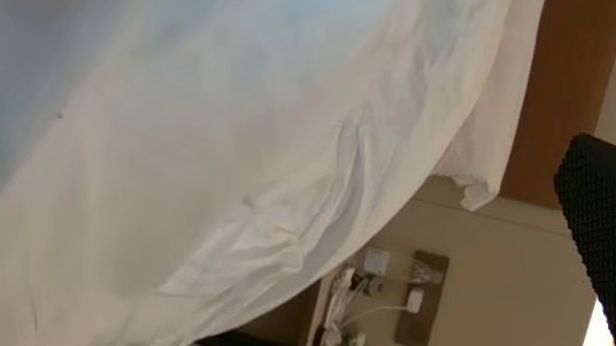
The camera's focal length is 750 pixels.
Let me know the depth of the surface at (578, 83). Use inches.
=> ~65.1 in
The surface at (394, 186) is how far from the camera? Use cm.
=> ~84.0 cm
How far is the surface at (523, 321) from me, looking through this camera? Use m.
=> ~1.716 m
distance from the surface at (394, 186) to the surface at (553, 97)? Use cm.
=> ~94.0 cm
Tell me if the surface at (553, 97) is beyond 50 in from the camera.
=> yes
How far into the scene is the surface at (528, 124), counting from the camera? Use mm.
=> ~1673 mm
